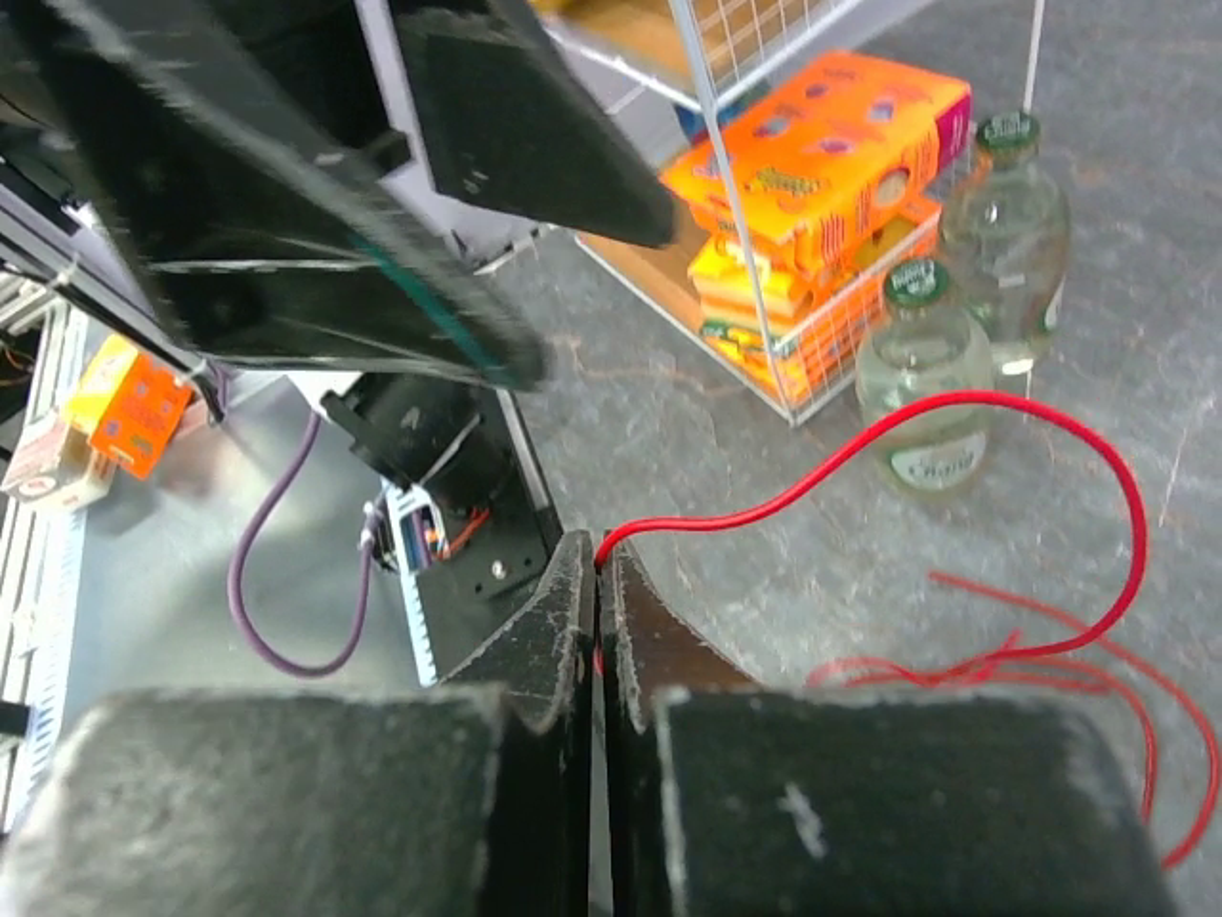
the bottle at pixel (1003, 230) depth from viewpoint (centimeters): 36.7
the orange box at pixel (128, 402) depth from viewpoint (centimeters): 72.0
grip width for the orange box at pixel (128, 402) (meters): 0.102
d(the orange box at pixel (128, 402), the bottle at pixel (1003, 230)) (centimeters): 75.3
